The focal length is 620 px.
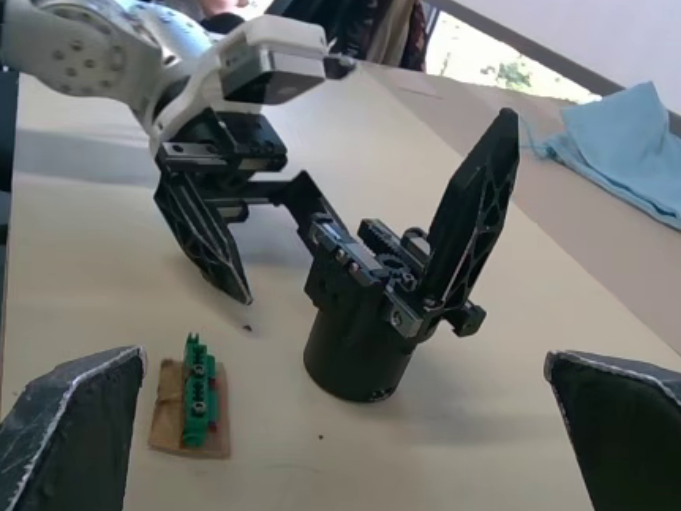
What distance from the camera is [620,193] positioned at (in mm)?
601

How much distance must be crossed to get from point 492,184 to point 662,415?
14.9 cm

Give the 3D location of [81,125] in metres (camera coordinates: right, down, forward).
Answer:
(-0.176, -0.088, 0.416)

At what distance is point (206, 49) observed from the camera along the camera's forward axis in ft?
1.020

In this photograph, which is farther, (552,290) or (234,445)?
(552,290)

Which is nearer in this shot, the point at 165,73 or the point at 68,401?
the point at 68,401

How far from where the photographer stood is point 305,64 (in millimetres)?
281

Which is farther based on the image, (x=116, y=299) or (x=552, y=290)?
(x=552, y=290)

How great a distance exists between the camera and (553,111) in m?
0.844

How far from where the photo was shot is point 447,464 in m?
0.251

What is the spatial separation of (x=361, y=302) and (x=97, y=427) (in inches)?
6.64

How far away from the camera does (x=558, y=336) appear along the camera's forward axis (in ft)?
1.190

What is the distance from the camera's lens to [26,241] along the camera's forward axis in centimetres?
29.5

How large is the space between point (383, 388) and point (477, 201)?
9.6 cm

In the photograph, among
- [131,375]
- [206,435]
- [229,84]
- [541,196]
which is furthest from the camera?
[541,196]

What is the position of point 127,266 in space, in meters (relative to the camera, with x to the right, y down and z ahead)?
(-0.106, 0.006, 0.301)

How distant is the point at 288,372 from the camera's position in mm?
273

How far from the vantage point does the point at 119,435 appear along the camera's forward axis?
3.39 inches

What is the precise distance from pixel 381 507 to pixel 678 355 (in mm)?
250

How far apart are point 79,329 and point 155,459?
7.4 cm

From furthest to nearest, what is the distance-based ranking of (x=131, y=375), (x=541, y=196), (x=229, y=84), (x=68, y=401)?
(x=541, y=196) > (x=229, y=84) > (x=131, y=375) > (x=68, y=401)

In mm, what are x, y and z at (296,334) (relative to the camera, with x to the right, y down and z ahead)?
(-22, 39, 296)

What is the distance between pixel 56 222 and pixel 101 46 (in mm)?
93
